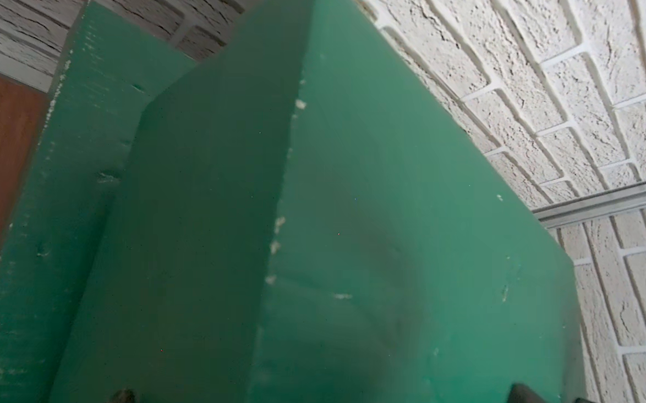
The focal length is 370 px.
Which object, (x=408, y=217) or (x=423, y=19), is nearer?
(x=408, y=217)

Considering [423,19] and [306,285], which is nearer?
[306,285]

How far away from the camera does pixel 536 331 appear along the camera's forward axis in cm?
20.6

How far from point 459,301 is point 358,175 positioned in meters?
0.071

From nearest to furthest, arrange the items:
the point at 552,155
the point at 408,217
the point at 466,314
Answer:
the point at 408,217, the point at 466,314, the point at 552,155

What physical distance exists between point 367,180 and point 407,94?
0.138ft

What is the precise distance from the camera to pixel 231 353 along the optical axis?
86mm

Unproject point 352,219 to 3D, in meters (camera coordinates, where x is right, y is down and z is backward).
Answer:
(0.009, 0.005, -0.108)

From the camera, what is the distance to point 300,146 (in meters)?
0.096

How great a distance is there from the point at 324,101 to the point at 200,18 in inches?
12.38

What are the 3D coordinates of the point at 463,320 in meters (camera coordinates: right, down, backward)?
(0.056, 0.044, -0.147)

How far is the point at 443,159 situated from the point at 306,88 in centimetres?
7.6

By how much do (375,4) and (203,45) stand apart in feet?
0.601

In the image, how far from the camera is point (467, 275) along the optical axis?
15.4cm

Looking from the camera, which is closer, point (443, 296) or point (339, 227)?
point (339, 227)

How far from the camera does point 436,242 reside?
0.139 metres

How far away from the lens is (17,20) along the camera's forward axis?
1.168 ft

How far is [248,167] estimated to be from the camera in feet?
0.337

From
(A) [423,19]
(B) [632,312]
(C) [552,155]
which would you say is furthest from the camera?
(B) [632,312]

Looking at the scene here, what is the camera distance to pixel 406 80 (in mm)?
136

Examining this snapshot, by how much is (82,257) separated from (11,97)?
0.998 ft

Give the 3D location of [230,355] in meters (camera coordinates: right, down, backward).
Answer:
(-0.021, 0.033, -0.086)

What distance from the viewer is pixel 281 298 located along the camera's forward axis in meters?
0.089
